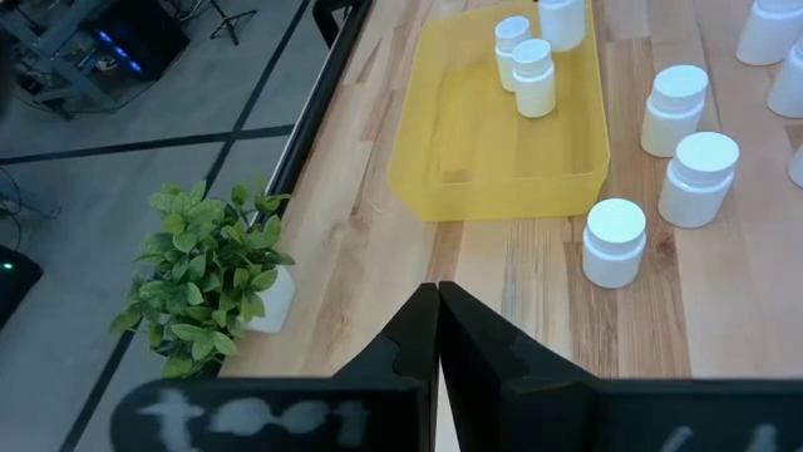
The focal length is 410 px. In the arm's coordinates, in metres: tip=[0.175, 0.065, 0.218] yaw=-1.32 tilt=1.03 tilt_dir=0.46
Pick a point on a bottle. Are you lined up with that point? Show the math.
Bottle: pixel (675, 101)
Spot straight below the gripper: (526, 443)
Offset right in the image ≈ 0.160 m
Offset up in the image ≈ 0.216 m
Image right, in the arm's axes = (cos(yaw), sin(yaw)) = (cos(-1.32), sin(-1.32)) = (0.248, -0.969)
Image up, in the arm's axes = (-sin(yaw), cos(yaw)) = (0.969, 0.248)
Move = offset right × image right + offset up × image up = 0.160 × (0.248, -0.969) + 0.216 × (0.969, 0.248) = (0.249, -0.101) m
Goal = tip + move = (0.175, 0.065) + (0.249, -0.101) = (0.424, -0.036) m
Distance to move = √(0.249² + (-0.101)²) = 0.269 m
Lined up (within 0.02 m)? 0.269 ≥ 0.02, so no
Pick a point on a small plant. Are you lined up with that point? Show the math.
Small plant: pixel (213, 256)
Spot straight below the gripper: (526, 443)
Offset right in the image ≈ -0.207 m
Offset up in the image ≈ 0.125 m
Image right, in the arm's axes = (cos(yaw), sin(yaw)) = (cos(-1.32), sin(-1.32)) = (0.248, -0.969)
Image up, in the arm's axes = (-sin(yaw), cos(yaw)) = (0.969, 0.248)
Move = offset right × image right + offset up × image up = -0.207 × (0.248, -0.969) + 0.125 × (0.969, 0.248) = (0.070, 0.232) m
Goal = tip + move = (0.175, 0.065) + (0.070, 0.232) = (0.245, 0.297) m
Distance to move = √(0.070² + 0.232²) = 0.242 m
Lined up (within 0.02 m)? 0.242 ≥ 0.02, so no
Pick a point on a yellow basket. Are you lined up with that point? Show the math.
Yellow basket: pixel (489, 163)
Spot straight below the gripper: (526, 443)
Offset right in the image ≈ 0.010 m (as if seen from straight overhead; perspective puts the point's pixel left of the landing spot)
Offset up in the image ≈ 0.260 m
Image right, in the arm's axes = (cos(yaw), sin(yaw)) = (cos(-1.32), sin(-1.32)) = (0.248, -0.969)
Image up, in the arm's axes = (-sin(yaw), cos(yaw)) = (0.969, 0.248)
Move = offset right × image right + offset up × image up = 0.010 × (0.248, -0.969) + 0.260 × (0.969, 0.248) = (0.254, 0.055) m
Goal = tip + move = (0.175, 0.065) + (0.254, 0.055) = (0.429, 0.120) m
Distance to move = √(0.254² + 0.055²) = 0.260 m
Lined up (within 0.02 m)? 0.260 ≥ 0.02, so no
